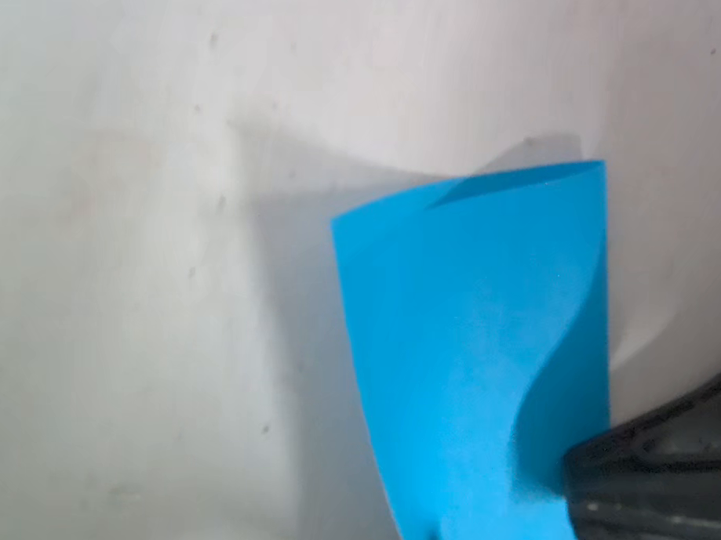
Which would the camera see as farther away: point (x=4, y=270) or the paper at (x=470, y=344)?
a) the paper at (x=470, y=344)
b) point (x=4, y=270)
a) the paper at (x=470, y=344)
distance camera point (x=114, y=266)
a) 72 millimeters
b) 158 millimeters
a) 72 millimeters
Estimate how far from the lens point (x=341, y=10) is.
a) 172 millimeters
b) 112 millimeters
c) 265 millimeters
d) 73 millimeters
d) 73 millimeters
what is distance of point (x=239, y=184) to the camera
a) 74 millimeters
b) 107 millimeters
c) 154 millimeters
a) 74 millimeters
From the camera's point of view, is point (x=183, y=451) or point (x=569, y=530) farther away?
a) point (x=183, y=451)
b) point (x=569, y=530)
b) point (x=569, y=530)
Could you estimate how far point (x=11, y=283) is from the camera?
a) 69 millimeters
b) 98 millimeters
a) 69 millimeters
